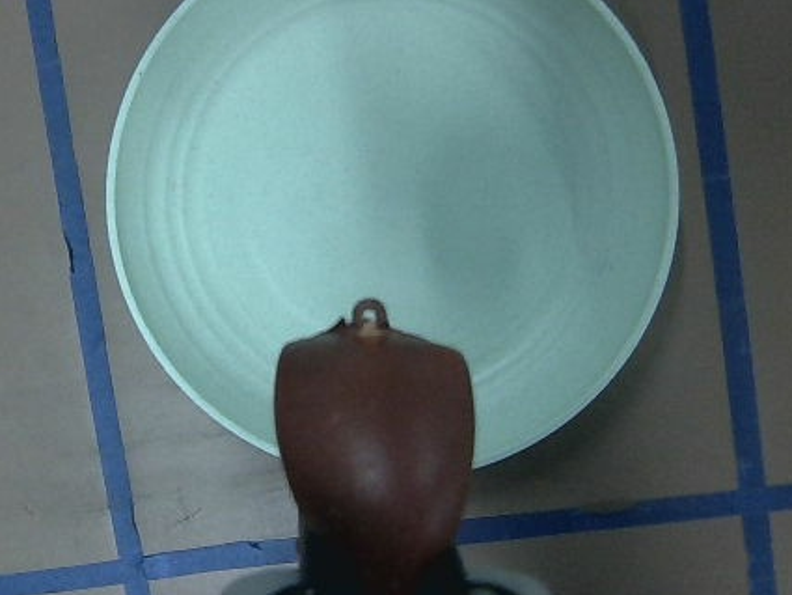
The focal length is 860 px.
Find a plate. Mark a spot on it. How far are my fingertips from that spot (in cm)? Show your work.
Where the fingertips would meet: at (368, 534), depth ~ 16.0 cm
Plate: at (394, 109), depth ~ 32.3 cm
Ahead = object depth - fingertip depth = 32.3 - 16.0 = 16.3 cm
Right of the fingertips ~ 2.2 cm
Down from the fingertips ~ -10.0 cm
Straight-line distance = sqrt(ahead**2 + right**2 + down**2) = sqrt(16.3**2 + 2.2**2 + (-10.0)**2) = 19.2 cm
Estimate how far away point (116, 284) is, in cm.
34.0
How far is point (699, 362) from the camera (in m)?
0.322
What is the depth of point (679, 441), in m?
0.325
